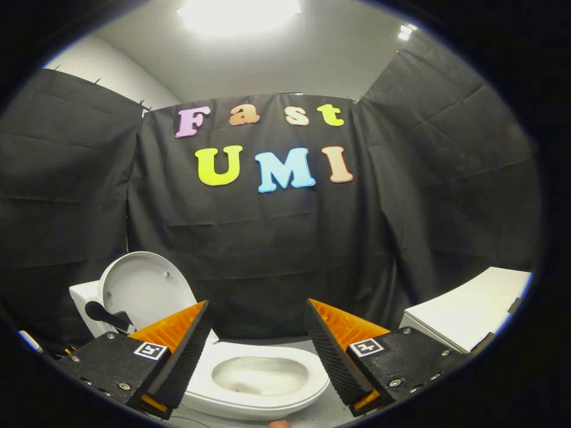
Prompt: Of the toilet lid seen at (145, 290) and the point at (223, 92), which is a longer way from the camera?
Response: point at (223, 92)

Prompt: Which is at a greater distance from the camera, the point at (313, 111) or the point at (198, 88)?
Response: point at (198, 88)

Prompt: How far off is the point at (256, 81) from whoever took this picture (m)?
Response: 2.34

